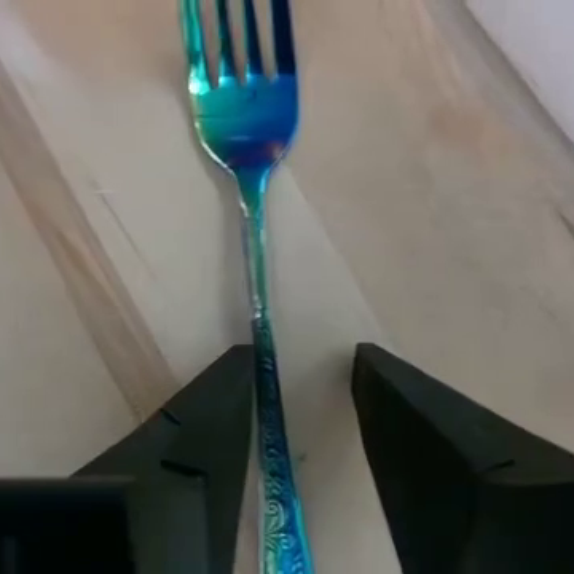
### To center the gripper's aim on the blue-teal fork, which vertical direction in the camera picture?
The gripper, to aim squarely at the blue-teal fork, must move in the image up.

### Should the jaws be shifted right to match up with the blue-teal fork? (Y/N)
N.

